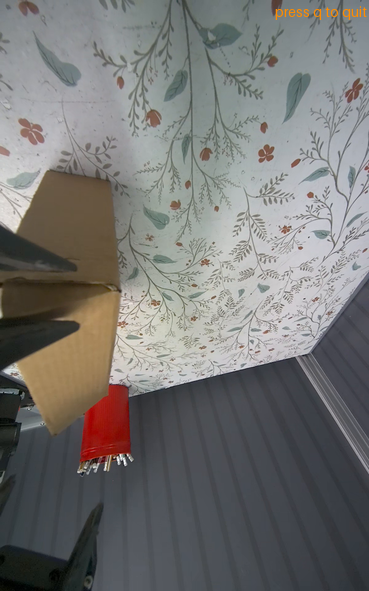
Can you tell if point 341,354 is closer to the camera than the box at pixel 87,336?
no
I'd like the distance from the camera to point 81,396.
Seen from the camera, point 81,396 lies at a depth of 0.171 meters.
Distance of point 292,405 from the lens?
From where the picture was taken, point 292,405 is about 0.664 meters away.
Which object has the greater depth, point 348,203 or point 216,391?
Of the two, point 348,203 and point 216,391, the farther is point 216,391.
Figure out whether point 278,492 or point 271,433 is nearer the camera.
Of the two, point 271,433 and point 278,492, the one nearest the camera is point 278,492.
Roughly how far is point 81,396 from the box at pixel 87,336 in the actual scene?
The straight-line distance between point 81,396 and the box at pixel 87,336 is 0.087 meters.
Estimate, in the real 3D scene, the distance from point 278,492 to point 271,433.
The straight-line distance between point 278,492 and point 271,433 is 0.130 meters.
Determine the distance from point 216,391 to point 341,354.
A string stretched from point 216,391 to point 341,354 would measure 0.377 meters.
